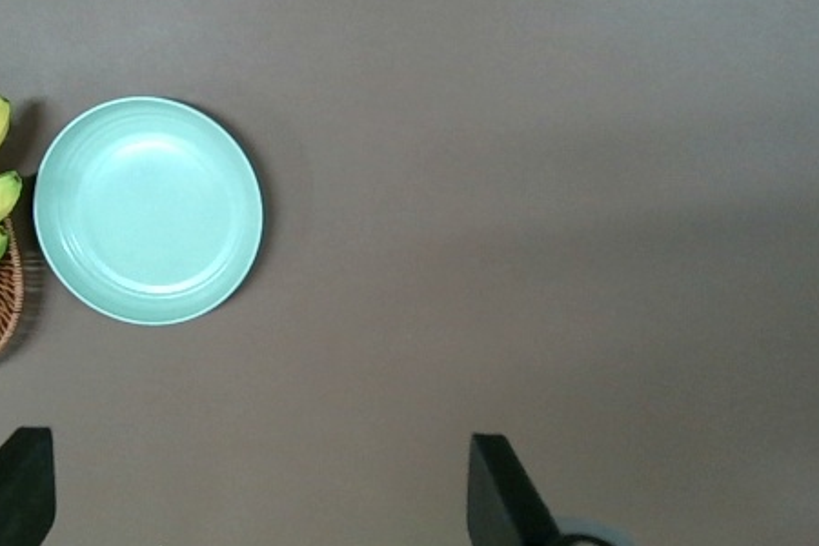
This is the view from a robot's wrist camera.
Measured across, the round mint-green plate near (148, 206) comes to 198 mm.
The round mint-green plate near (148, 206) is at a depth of 622 mm.
